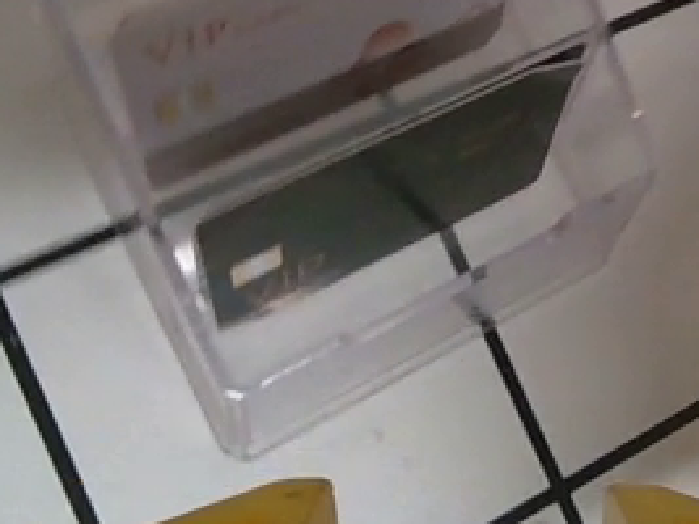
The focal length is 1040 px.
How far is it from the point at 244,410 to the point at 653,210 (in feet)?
0.381

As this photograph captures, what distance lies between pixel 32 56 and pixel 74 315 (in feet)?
0.193

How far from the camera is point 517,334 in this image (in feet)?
0.844

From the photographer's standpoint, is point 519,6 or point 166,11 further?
point 519,6

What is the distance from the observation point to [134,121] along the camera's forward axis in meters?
0.198

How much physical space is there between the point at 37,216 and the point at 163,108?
5.3cm

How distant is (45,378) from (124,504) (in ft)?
0.105

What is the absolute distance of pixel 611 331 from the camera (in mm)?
262

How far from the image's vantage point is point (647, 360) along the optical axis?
264mm

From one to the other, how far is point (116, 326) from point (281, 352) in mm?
37

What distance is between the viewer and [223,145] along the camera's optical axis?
22.0 cm

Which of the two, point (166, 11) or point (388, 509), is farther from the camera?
point (388, 509)

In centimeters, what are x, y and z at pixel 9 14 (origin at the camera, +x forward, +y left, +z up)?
(23.7, 7.6, 5.6)

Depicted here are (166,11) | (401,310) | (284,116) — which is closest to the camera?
(166,11)

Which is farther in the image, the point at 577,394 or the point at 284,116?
the point at 577,394

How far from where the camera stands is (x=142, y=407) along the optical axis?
237mm

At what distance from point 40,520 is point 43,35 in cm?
10.5

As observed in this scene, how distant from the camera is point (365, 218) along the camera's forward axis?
0.718 feet

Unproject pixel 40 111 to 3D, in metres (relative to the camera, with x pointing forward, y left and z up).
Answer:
(0.237, 0.068, 0.034)

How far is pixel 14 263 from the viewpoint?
0.234 m

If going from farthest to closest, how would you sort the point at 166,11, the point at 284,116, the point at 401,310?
1. the point at 401,310
2. the point at 284,116
3. the point at 166,11

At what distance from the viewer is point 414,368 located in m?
0.250

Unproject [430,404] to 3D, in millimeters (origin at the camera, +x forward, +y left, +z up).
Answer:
(251, -20, -34)
